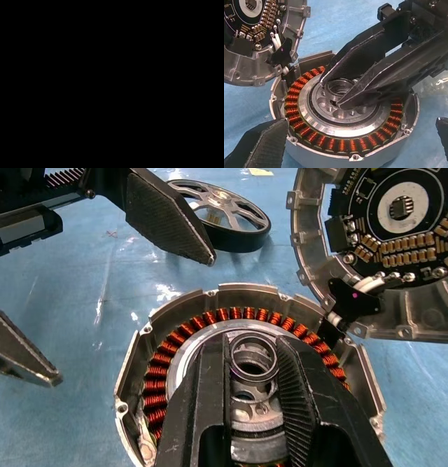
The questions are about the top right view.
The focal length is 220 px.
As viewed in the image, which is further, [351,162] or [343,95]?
[343,95]

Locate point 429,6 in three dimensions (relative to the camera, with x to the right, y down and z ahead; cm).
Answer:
(5.3, -4.4, 12.6)

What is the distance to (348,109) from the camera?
132 mm

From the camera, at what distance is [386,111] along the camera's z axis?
5.31 inches

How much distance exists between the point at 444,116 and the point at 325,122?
97 mm

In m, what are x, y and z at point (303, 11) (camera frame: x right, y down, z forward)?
(-0.022, -0.049, 0.151)

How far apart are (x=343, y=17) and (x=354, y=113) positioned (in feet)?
0.57

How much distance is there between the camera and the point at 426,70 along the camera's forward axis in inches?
4.98

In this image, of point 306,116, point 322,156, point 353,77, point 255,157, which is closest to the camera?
point 255,157

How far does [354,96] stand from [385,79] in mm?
20

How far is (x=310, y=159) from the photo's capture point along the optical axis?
0.11 meters

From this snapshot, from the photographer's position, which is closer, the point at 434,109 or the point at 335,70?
the point at 335,70

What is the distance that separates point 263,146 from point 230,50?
0.07 m

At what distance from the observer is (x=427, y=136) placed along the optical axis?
149mm

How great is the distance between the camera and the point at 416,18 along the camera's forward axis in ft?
0.46

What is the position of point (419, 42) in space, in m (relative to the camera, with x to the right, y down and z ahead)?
(0.048, -0.023, 0.127)

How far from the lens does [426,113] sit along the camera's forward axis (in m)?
0.17

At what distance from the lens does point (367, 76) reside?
0.12m

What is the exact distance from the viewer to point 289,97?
0.14 m

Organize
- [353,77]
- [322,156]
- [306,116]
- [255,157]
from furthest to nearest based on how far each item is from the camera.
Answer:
1. [353,77]
2. [306,116]
3. [322,156]
4. [255,157]

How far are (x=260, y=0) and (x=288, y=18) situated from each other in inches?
0.83
